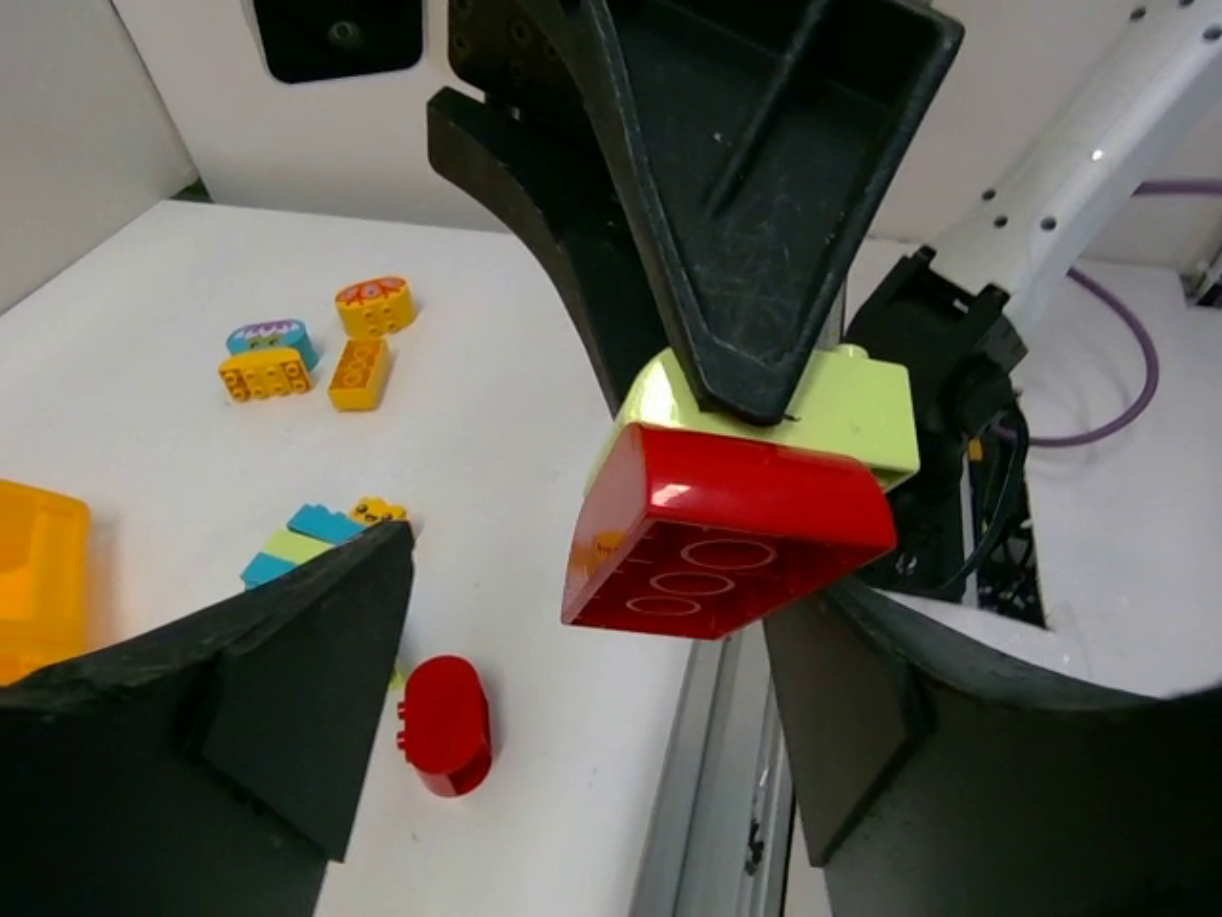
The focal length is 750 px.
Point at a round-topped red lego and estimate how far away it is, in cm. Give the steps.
Position in the image: (443, 711)
Endpoints: (444, 656), (444, 795)
Span in pixels = 795 - 656 = 139 px
True span ≈ 6.7 cm
Distance from the camera = focal length × true span / span in pixels = 750 × 6.7 / 139 = 36.2 cm
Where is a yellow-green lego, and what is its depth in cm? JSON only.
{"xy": [850, 409], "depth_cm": 11.4}
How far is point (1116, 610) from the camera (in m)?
0.434
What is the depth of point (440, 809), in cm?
37.1
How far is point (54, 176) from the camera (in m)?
0.710
